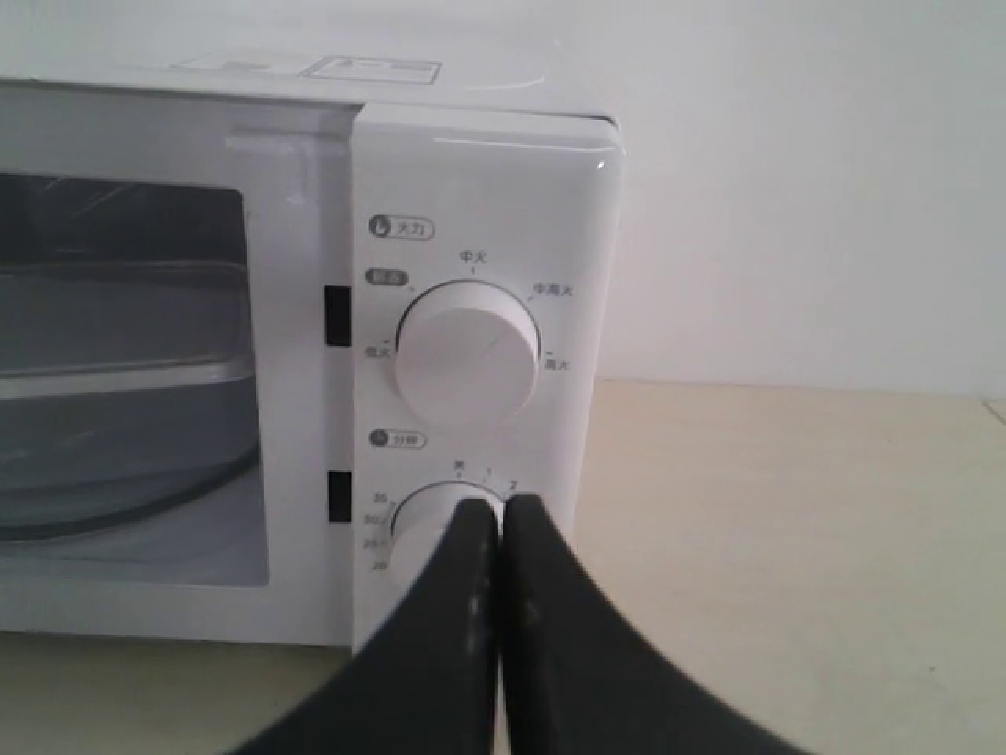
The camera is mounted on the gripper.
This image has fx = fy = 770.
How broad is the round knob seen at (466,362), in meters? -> 0.043 m
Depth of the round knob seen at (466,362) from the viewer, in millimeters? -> 232 mm
